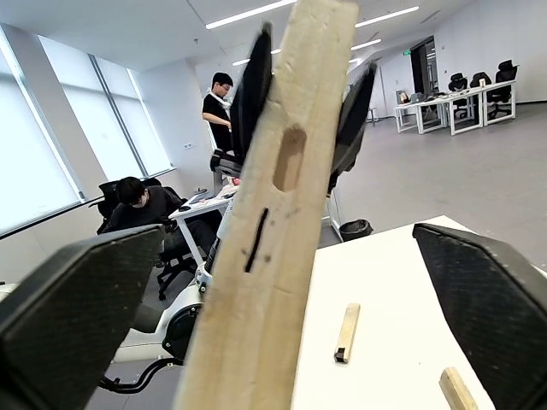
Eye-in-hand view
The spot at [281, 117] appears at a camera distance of 11.2cm.
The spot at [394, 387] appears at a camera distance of 38.1cm.
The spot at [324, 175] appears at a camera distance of 10.7cm.
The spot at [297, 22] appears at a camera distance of 12.8cm.
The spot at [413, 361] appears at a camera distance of 40.7cm.
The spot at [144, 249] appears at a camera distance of 8.0cm.
